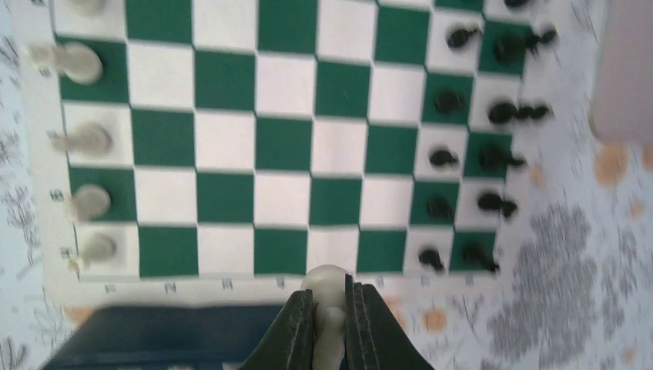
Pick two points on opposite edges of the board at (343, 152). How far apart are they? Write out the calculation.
Physical span ≈ 33.5 cm
Opposite edges: (31, 152), (534, 152)
Span in the image = 534 - 31 = 503 px
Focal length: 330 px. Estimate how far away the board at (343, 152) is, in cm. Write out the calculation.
Distance from the camera = focal length * physical span / span in the image = 330 * 33.5 / 503 = 22.0 cm
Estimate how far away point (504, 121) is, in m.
0.232
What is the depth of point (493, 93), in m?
0.231
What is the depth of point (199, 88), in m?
0.201
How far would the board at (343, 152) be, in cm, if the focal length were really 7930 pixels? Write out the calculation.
Distance from the camera = focal length * physical span / span in the image = 7930 * 33.5 / 503 = 528.1 cm
